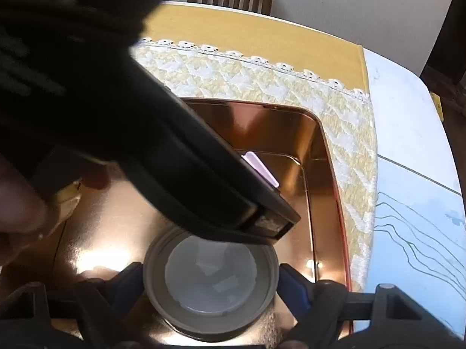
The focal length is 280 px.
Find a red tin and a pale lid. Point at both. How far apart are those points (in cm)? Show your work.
Red tin: at (327, 157), depth ≈ 16.4 cm
Pale lid: at (211, 281), depth ≈ 13.5 cm
Offset across the image ≈ 9.9 cm
Depth offset = 16.4 - 13.5 = 2.9 cm
Distance = √(offset across the image² + depth offset²) = √(9.9² + 2.9²) = 10.3 cm
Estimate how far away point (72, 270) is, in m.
0.18
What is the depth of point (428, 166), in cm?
24.7
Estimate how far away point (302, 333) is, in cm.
6.3
